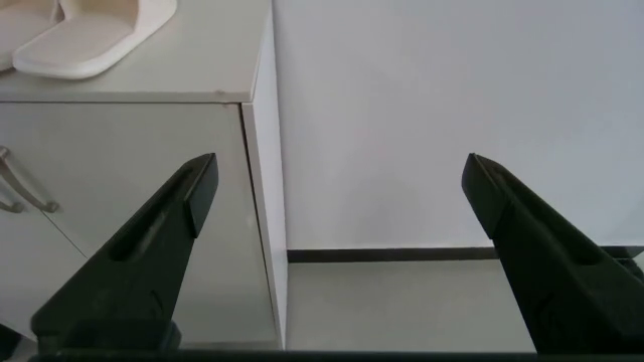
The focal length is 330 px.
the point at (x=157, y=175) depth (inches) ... 15.8
